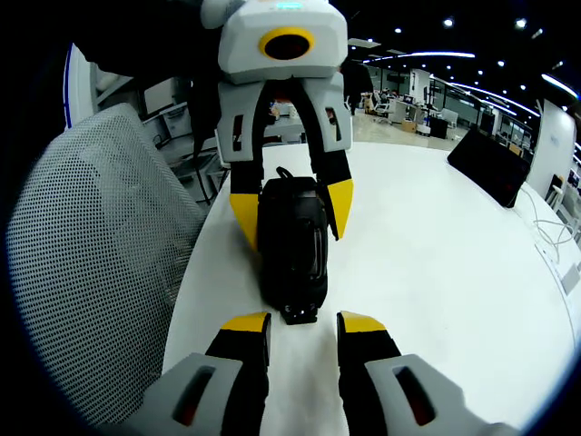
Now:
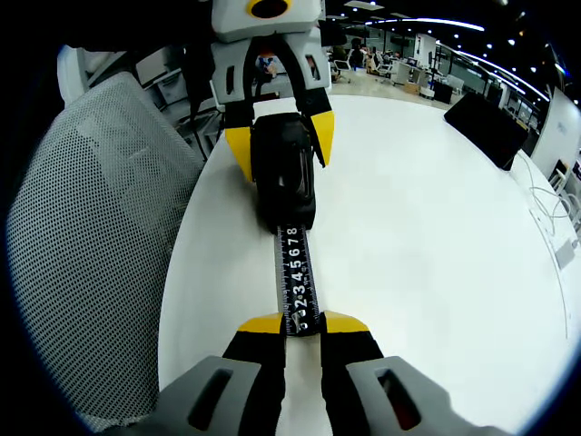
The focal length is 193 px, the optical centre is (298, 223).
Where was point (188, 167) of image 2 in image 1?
[187, 218]
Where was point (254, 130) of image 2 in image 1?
[263, 195]
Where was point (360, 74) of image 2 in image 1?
[359, 115]
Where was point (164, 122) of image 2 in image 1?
[165, 165]
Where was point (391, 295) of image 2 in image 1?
hidden
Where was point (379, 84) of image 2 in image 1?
[377, 123]
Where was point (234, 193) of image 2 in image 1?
[237, 254]
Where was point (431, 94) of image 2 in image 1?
[427, 130]
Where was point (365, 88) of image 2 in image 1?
[363, 128]
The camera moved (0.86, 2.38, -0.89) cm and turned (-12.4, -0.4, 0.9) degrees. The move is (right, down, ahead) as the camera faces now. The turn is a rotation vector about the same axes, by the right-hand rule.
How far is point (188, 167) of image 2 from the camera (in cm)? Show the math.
Match in image 1: (187, 218)
Lens distortion: too large to triangulate
Depth by eye ≈ 23.2 cm
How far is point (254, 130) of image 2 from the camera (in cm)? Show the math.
Match in image 1: (263, 195)
Lens distortion: too large to triangulate
Depth by eye ≈ 13.4 cm
